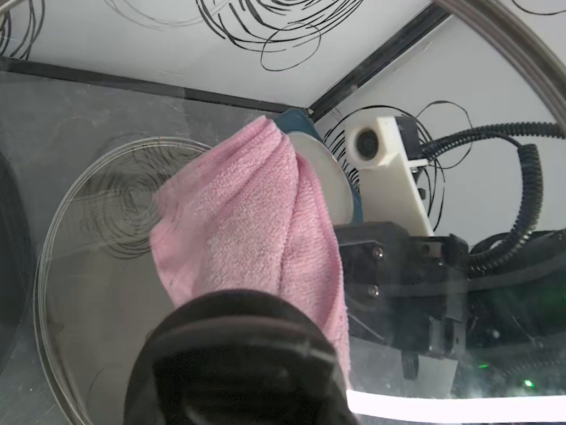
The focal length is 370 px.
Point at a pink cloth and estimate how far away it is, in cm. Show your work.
Pixel: (242, 231)
Edge pixels: (167, 290), (335, 238)
Apparent span = √((335 − 167)² + (290 − 238)²) = 176 px
Actual span ≈ 10.3 cm
Distance = focal length × actual span ÷ apparent span = 370 × 10.3 ÷ 176 = 21.7 cm
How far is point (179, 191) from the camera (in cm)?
22.7
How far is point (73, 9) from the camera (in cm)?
47.4
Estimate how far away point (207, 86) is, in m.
0.689
